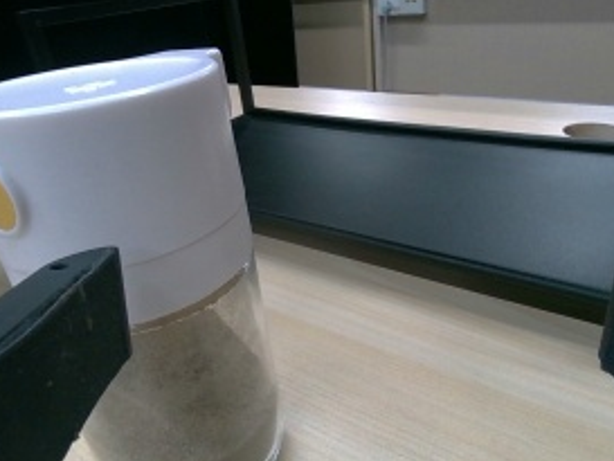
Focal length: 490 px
The surface at (599, 142) lies at roughly 31.1 cm from the camera.
In this photo, of the surface at (376, 115) and the surface at (329, 201), the more distant one is the surface at (376, 115).
From where the picture was taken, the surface at (41, 165) is about 7.8 cm away.
Of the surface at (475, 19) and the surface at (597, 430), the one with the larger depth is the surface at (475, 19).
